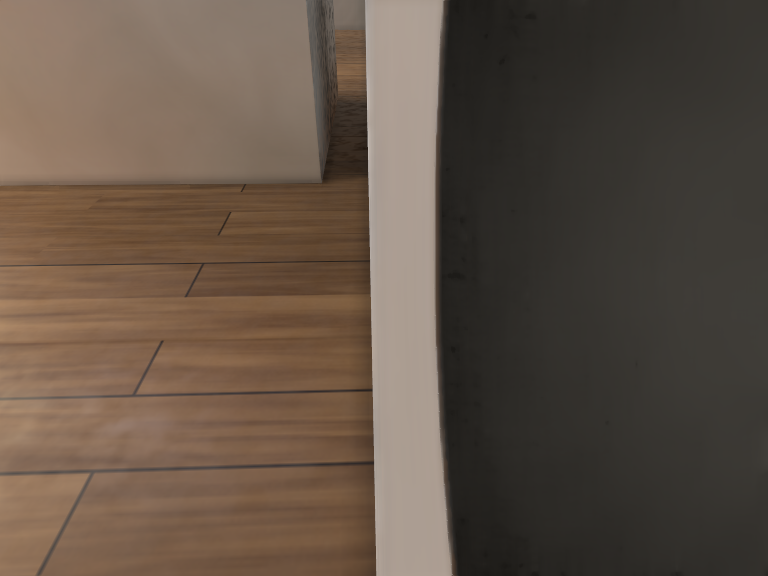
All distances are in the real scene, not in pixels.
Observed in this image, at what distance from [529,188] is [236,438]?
586mm

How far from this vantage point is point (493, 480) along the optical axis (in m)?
0.296

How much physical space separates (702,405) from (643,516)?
0.047 meters

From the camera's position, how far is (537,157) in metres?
0.211

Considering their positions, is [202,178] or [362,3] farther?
[362,3]

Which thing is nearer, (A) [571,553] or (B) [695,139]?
(B) [695,139]

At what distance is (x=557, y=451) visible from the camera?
193 millimetres

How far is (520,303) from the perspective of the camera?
0.238m

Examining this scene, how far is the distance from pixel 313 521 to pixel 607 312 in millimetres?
522

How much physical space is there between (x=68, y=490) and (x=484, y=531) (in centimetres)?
57.0

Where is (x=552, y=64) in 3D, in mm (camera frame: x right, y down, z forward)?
(75, -99, 192)

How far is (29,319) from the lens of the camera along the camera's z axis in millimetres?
855

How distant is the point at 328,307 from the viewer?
0.891 meters

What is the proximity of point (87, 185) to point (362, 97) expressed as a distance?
1390 mm

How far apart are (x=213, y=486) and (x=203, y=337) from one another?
0.310m

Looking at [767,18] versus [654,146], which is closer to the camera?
[767,18]

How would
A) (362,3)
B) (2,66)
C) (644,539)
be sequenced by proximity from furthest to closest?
(362,3)
(2,66)
(644,539)

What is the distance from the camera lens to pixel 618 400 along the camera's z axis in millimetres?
145

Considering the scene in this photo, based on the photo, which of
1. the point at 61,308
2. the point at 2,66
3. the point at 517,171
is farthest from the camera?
the point at 2,66

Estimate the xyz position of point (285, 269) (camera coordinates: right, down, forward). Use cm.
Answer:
(-22.8, -4.3, 99.9)

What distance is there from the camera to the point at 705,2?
0.105 metres

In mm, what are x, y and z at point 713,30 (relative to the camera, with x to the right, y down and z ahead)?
(79, -61, 103)

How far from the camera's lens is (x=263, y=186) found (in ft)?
4.473
